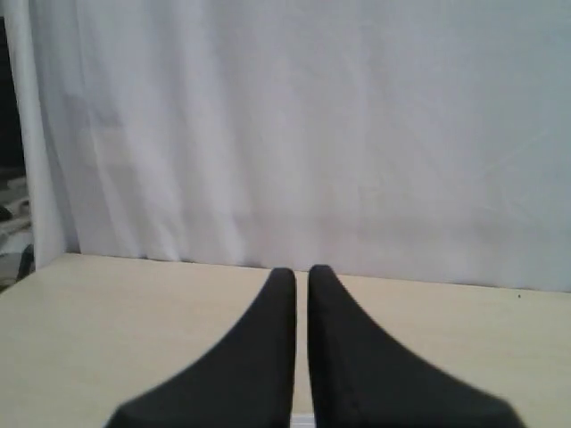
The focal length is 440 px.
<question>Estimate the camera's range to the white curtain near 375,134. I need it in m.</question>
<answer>around 0.678 m</answer>
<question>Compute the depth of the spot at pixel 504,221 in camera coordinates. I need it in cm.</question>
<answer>around 68.3 cm</answer>
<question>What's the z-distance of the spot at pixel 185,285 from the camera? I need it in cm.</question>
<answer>around 81.1 cm</answer>
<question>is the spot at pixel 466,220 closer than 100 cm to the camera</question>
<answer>yes</answer>
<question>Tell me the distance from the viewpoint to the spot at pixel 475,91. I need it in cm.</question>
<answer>around 62.0 cm</answer>
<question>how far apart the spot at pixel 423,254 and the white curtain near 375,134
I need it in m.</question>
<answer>around 0.224 m</answer>
